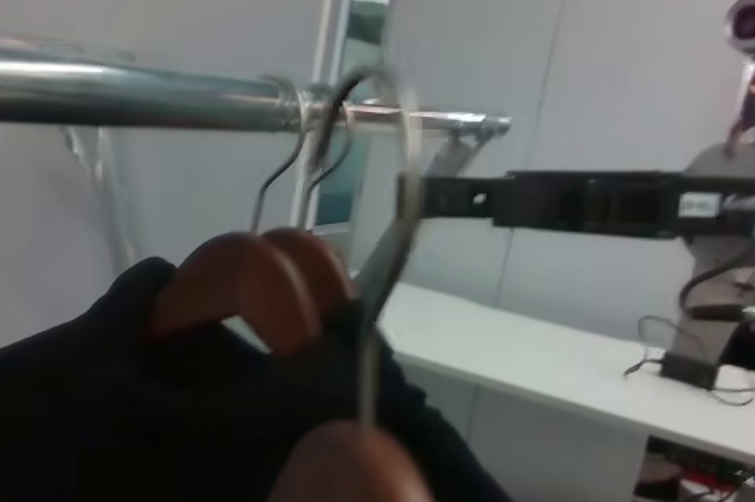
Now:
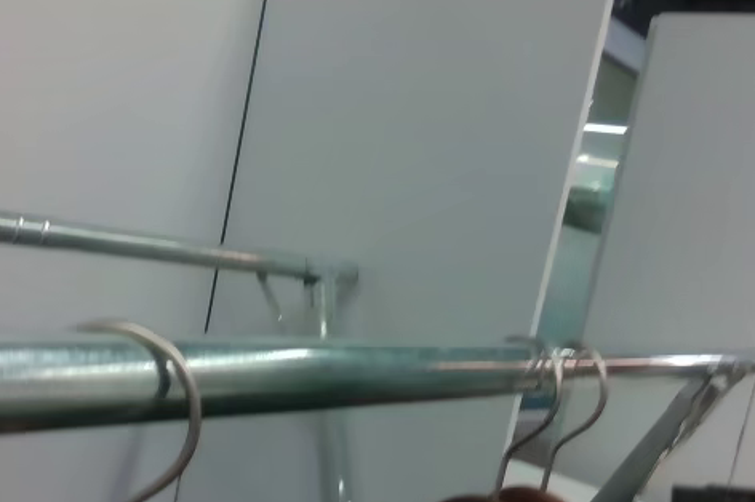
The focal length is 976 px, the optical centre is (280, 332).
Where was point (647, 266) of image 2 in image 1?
[428, 60]
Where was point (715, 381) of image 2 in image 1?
[465, 139]
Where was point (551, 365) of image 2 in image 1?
[297, 104]
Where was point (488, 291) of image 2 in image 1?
[265, 72]
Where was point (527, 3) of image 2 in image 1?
out of view
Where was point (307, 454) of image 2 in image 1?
[100, 251]
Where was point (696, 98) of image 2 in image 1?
out of view
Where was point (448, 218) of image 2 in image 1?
out of view
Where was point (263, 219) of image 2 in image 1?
[30, 6]
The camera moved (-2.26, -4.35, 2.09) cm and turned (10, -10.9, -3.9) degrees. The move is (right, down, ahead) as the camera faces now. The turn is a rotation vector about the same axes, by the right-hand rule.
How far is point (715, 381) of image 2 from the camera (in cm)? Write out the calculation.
Same point in image 1: (465, 139)
Lens distortion: small
Without the rotation = (465, 139) rotated by (-10, 10.9, 3.9) degrees = (670, 326)
Parallax in y = 326 - 381 = -55 px
Pixels from centre = 326 - 332 = -6 px
Depth = (focal length * move down - pixels from centre * move ahead) / parallax = (976 * (-4.35) - (-6) * 2.09) / (-55) = (-4245.6 - (-12.54)) / (-55) = -4233.06 / (-55) = 77.0 cm
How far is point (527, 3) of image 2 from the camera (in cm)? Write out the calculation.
Same point in image 1: out of view, so can't triangulate
Depth: about 98.2 cm
